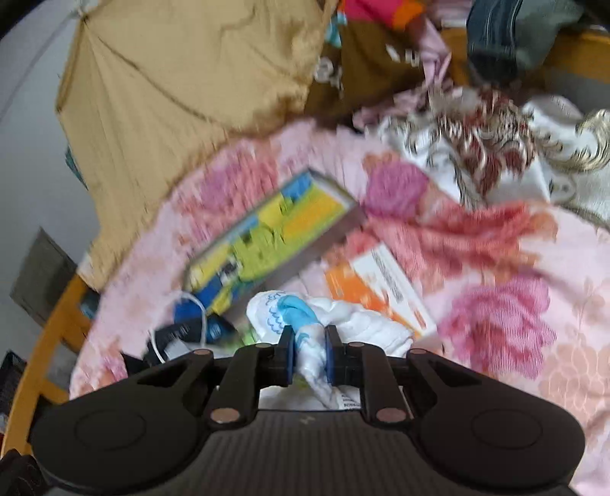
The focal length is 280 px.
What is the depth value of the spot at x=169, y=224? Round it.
71 centimeters
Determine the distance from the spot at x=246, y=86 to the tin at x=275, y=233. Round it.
54 centimeters
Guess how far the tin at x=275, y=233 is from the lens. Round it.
52 centimeters
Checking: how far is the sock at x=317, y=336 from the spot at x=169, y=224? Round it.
71 centimeters
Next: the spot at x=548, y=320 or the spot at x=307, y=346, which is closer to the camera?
the spot at x=307, y=346
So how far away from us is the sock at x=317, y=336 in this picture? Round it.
13 centimeters
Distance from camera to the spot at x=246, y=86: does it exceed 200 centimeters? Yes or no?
no
